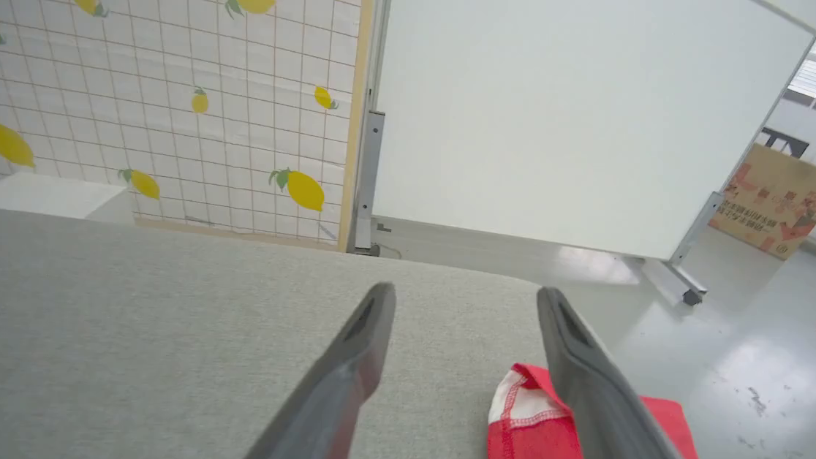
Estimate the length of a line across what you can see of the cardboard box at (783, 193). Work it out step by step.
Real size ~ 48.3 cm
Endpoints: (758, 247), (799, 160)
Size in the image = sqrt((799 - 758)**2 + (247 - 160)**2) = 96 px
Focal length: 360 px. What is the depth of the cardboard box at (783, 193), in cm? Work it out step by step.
Distance = focal length * real size / size in the image = 360 * 48.3 / 96 = 181.1 cm
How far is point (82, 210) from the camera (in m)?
0.664
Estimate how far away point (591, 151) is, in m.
1.044
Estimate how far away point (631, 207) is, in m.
1.171
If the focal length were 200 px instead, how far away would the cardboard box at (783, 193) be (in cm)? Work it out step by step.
Distance = focal length * real size / size in the image = 200 * 48.3 / 96 = 100.6 cm
